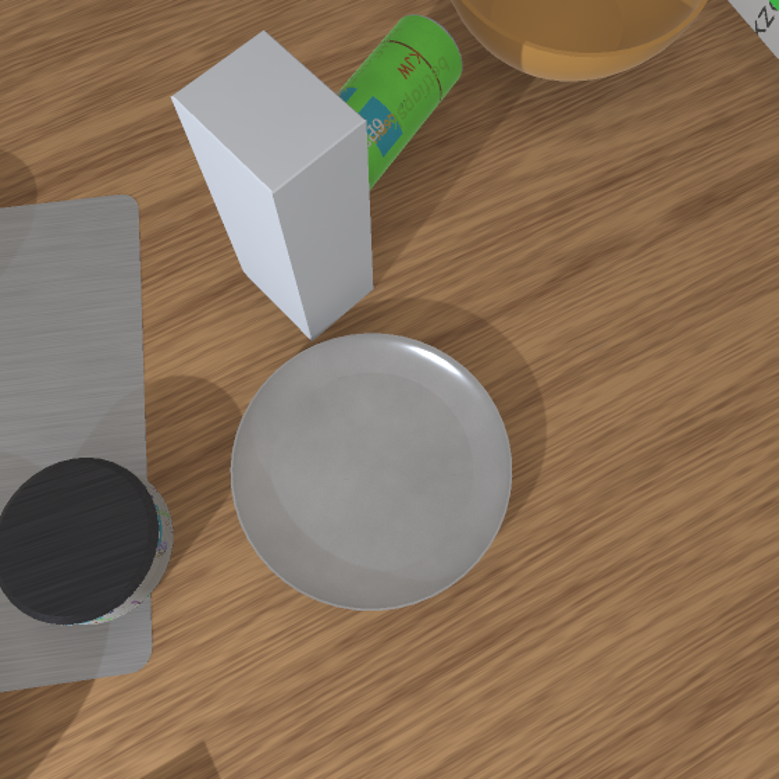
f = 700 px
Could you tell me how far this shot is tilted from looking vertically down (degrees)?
18 deg

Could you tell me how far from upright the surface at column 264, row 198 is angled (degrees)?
1 deg

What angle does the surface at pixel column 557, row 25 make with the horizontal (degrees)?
0 deg

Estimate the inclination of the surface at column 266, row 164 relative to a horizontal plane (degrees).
0 deg

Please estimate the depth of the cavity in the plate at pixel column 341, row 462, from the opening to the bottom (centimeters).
1.3 centimeters

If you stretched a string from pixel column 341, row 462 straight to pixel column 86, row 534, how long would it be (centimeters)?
13.8 centimeters

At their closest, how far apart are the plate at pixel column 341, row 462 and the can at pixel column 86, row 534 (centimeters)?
3.7 centimeters

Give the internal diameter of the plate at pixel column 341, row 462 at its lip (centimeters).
15.4 centimeters

